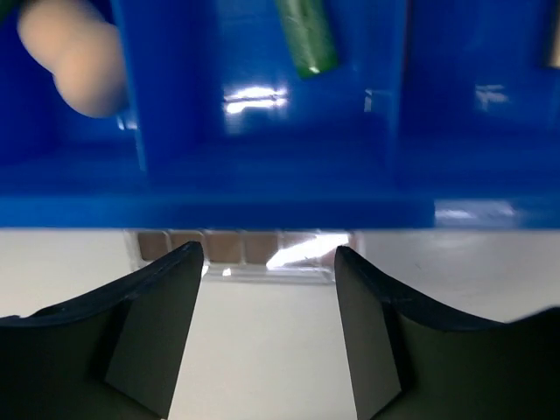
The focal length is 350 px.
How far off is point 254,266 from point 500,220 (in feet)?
0.412

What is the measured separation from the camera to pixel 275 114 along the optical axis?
6.46 inches

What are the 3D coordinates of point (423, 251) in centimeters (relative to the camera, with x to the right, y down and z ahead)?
(7.7, 2.1, 18.4)

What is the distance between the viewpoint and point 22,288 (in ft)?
0.739

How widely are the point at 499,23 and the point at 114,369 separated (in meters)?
0.183

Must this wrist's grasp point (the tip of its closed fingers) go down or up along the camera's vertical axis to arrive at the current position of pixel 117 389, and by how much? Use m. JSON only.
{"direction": "down", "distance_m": 0.023}

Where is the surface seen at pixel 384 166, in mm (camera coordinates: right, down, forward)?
(38, -17, 124)

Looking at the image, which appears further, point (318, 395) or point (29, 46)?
point (318, 395)

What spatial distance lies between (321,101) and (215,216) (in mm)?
79

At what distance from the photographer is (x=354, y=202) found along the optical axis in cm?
10.9

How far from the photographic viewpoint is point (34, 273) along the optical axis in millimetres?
219

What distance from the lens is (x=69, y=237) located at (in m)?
0.206

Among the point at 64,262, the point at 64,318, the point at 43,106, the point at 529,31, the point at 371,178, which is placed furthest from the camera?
the point at 64,262

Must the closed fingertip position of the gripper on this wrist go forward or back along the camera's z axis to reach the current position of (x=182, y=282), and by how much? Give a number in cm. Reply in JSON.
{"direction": "back", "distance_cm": 2.6}

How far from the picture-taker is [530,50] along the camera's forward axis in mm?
143

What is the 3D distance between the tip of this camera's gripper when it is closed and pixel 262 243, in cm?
4.1

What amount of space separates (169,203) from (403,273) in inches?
5.27

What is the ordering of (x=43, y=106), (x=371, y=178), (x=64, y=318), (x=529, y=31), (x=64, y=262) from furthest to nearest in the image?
(x=64, y=262)
(x=43, y=106)
(x=529, y=31)
(x=371, y=178)
(x=64, y=318)

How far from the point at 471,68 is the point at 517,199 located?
74mm

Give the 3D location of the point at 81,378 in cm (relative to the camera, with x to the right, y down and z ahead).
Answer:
(-3.7, 3.1, 6.4)

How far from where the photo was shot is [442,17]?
0.143 m

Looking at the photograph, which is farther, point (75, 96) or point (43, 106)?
point (43, 106)

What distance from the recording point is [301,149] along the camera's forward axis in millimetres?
153

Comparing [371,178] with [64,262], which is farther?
[64,262]

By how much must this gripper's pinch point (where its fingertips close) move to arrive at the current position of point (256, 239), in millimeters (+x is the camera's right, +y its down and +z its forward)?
(-7, -2, 40)

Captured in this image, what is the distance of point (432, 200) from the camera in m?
0.107

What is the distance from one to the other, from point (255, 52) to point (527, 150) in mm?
122
